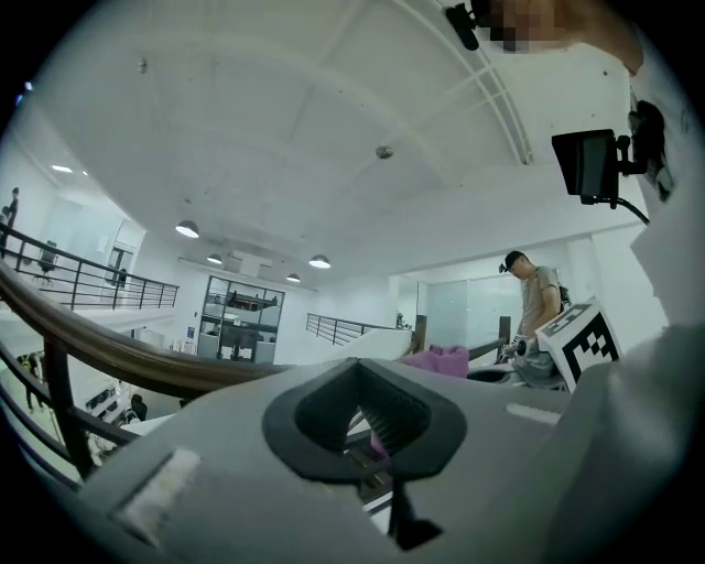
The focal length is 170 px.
Say the depth of the point at (x=236, y=215). Measure in m.
Answer:
3.88 metres or so.
Is it more than 1 metre from the camera to the point at (x=270, y=151)? (yes/no)
Answer:
Yes.
how far between the point at (x=236, y=215) and the point at (x=459, y=228)
Measure in m.
Answer:
Best guess: 5.22 metres.
What's the camera depth reading for the point at (x=226, y=297) in m?
Answer:
Estimated at 5.80 metres.
